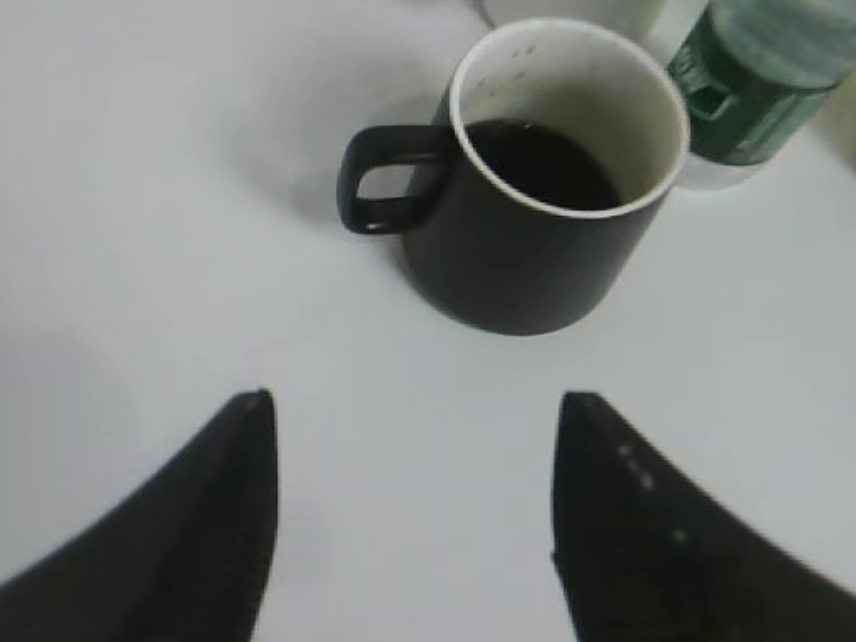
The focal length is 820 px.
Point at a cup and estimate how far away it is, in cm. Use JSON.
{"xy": [520, 218], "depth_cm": 25.9}
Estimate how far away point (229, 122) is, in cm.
35.4
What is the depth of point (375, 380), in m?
0.305
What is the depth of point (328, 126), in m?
0.360
